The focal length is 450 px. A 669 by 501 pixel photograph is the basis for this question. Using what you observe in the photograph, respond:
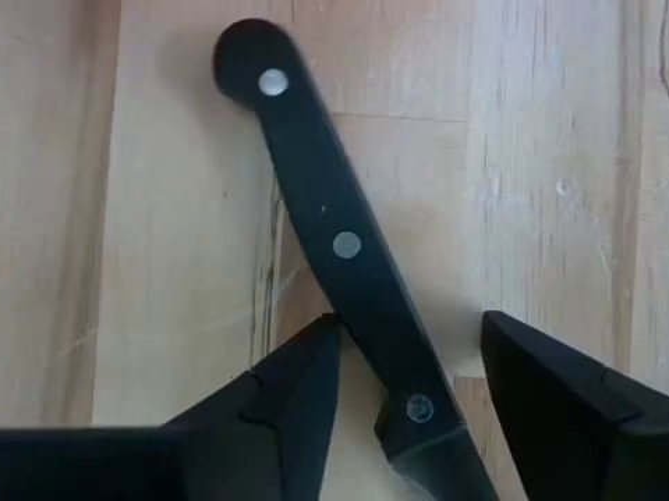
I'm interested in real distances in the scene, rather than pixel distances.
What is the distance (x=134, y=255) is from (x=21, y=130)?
1.58 inches

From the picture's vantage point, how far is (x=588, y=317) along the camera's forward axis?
99 millimetres

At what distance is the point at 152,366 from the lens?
105mm

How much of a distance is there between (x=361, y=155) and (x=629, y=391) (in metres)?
0.067

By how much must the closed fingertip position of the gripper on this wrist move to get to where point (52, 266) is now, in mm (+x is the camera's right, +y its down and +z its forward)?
(-85, -15, 1)

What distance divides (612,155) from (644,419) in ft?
0.219

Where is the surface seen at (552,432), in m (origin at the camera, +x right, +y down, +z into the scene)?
(0.035, 0.030, 0.070)

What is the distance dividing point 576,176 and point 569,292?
0.027 metres

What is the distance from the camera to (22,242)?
110mm

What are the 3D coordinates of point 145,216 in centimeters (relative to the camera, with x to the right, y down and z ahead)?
(-4.1, -0.8, 10.4)

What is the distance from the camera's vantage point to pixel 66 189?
0.353ft

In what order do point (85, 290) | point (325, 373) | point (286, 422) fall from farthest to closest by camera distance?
point (85, 290) → point (325, 373) → point (286, 422)

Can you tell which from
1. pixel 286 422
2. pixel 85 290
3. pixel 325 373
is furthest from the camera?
pixel 85 290

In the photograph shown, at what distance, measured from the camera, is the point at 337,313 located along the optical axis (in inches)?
3.63

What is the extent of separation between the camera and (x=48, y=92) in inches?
4.27

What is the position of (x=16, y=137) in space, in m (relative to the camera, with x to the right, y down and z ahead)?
(-0.073, -0.026, 0.110)

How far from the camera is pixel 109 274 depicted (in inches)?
4.16

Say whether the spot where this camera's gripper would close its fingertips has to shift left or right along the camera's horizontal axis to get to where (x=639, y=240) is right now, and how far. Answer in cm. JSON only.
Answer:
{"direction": "right", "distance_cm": 5.0}

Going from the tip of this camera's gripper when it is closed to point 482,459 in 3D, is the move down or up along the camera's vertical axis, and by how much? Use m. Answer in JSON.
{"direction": "down", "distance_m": 0.031}

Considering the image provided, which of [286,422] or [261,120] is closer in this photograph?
[286,422]

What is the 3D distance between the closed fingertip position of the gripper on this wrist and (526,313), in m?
0.025

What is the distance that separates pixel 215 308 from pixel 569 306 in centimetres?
8.1

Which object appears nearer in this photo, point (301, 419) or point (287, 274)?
point (301, 419)

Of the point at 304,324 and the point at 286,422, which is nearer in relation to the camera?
the point at 286,422

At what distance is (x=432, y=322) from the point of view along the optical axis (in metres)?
0.100

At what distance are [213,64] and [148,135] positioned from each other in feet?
0.074

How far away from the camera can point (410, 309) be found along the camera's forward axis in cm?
9.1
